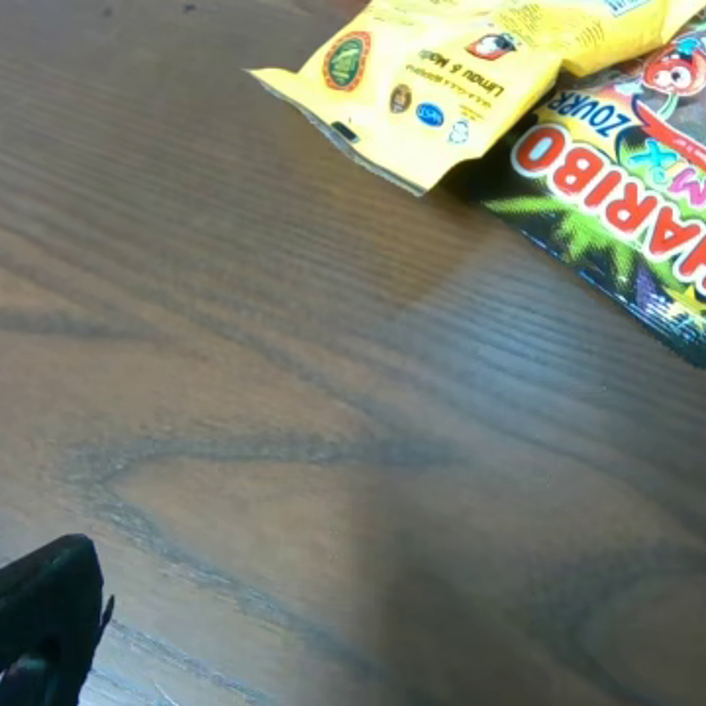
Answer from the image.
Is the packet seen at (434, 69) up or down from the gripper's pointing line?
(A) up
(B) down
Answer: (A)
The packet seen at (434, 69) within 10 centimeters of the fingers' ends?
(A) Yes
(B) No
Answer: (B)
